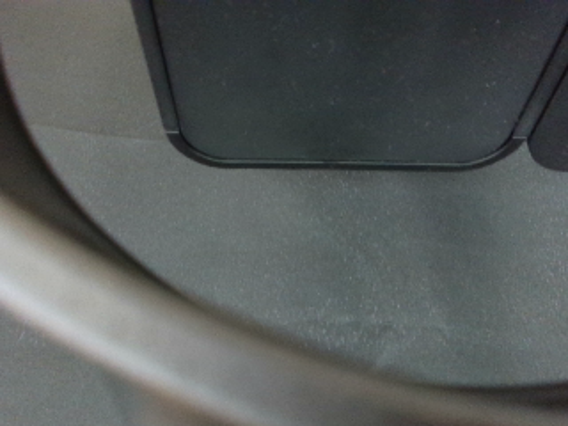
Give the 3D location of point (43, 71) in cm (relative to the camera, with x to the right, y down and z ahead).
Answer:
(-16.6, -9.4, 36.6)

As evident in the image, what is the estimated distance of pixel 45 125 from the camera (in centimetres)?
33.9

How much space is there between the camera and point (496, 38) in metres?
0.150

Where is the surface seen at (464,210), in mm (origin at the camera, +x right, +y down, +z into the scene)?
(96, -1, 306)

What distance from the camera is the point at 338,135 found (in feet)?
0.596

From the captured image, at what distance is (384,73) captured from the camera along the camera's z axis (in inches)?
6.30

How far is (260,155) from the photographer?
190 millimetres

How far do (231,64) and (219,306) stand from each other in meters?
0.143

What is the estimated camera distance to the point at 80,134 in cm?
33.9

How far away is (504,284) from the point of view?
0.913 feet

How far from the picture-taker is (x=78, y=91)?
0.358m

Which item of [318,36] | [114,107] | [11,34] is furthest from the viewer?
[11,34]

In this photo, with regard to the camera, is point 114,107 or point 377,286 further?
point 114,107

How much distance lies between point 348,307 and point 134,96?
0.205 m

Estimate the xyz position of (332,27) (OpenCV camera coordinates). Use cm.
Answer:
(1.1, -5.0, 14.8)

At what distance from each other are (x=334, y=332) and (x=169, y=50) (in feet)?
0.508

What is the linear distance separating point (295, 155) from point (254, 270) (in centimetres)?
10.4

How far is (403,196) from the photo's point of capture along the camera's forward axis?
1.006 ft

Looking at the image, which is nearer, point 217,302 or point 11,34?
point 217,302

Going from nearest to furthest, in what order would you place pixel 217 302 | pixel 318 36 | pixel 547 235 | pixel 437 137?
pixel 318 36 → pixel 437 137 → pixel 217 302 → pixel 547 235

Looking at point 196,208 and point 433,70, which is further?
point 196,208

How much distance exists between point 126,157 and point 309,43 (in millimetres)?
208

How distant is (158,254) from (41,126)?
122 mm
